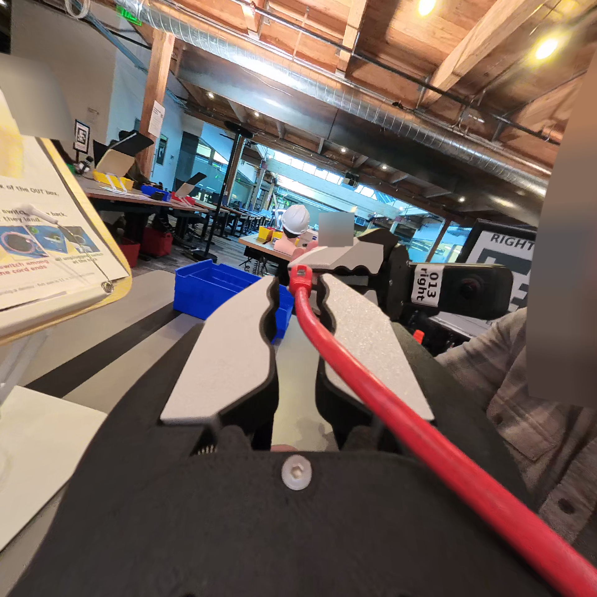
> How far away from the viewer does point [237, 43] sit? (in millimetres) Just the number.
3103
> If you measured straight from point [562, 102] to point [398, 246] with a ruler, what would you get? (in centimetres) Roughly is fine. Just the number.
435
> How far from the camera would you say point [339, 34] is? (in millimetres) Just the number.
3214
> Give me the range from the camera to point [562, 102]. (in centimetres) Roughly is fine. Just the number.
277
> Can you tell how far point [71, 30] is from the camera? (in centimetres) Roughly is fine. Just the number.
463
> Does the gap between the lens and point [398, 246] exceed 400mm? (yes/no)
no
